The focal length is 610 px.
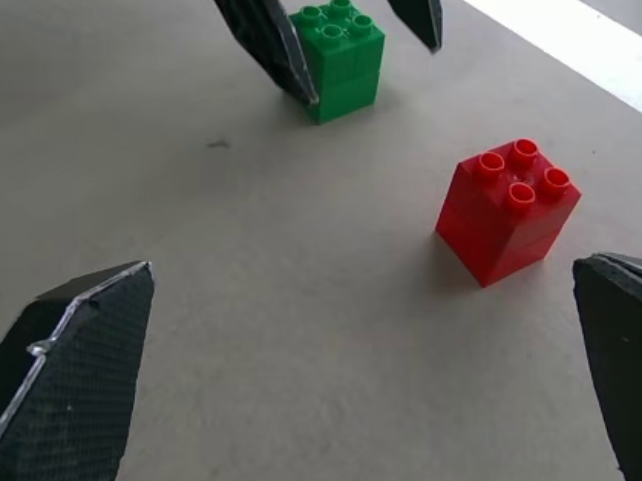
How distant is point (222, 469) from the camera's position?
172 mm

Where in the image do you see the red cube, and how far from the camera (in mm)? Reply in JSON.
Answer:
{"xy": [507, 207], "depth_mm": 188}

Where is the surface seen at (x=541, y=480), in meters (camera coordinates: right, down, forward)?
(0.062, 0.068, 0.174)

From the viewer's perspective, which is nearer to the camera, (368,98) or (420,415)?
(420,415)

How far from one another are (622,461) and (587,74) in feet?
0.82

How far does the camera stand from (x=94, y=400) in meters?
0.08

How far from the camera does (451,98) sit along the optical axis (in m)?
0.27

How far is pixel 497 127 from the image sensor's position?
0.26m

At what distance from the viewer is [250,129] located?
0.26 meters

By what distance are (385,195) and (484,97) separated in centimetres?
8.0

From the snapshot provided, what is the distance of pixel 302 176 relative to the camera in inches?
9.46

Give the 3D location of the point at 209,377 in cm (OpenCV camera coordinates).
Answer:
(-3.4, 4.2, 18.8)

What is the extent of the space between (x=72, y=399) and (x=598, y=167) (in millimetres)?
236

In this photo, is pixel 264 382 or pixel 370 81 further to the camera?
pixel 370 81

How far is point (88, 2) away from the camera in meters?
0.31

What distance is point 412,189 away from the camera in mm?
239

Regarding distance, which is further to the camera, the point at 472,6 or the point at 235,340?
the point at 472,6

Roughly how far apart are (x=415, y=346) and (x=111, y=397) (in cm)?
13.1
